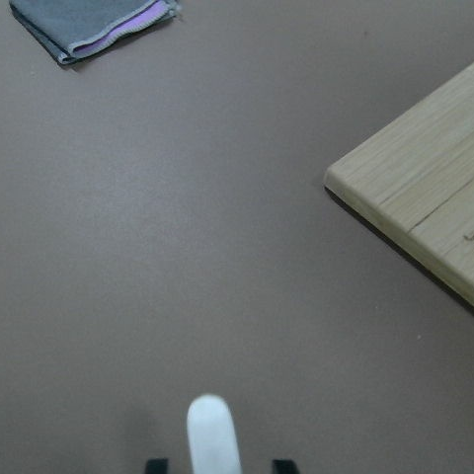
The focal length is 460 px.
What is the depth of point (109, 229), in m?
0.304
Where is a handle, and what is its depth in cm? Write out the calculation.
Position in the image: (211, 434)
Edges: (188, 440), (235, 432)
Size in the image = √((235 - 188)² + (440 - 432)²) = 48 px
Actual size ≈ 2.4 cm
Distance from the camera = focal length · actual size / size in the image = 460 · 2.4 / 48 = 23.0 cm
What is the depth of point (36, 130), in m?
0.360
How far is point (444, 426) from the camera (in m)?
0.223
